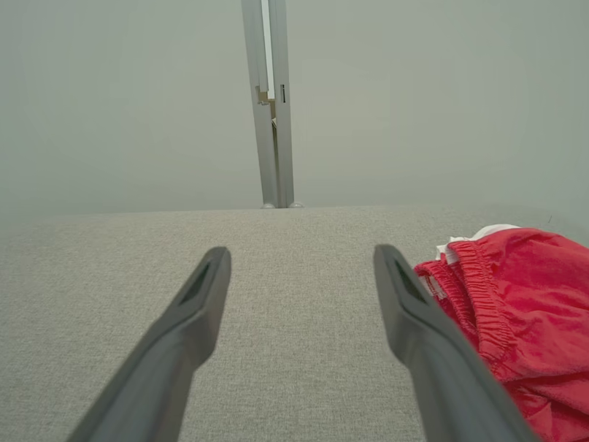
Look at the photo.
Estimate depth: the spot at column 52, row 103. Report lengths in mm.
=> around 755 millimetres
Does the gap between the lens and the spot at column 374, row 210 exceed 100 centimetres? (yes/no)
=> no
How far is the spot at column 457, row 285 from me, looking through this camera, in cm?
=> around 27.3 centimetres
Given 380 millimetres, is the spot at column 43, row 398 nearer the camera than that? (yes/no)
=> yes
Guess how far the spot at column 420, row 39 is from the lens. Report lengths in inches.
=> around 26.4 inches
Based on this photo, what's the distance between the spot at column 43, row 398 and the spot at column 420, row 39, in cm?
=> around 75.1 centimetres
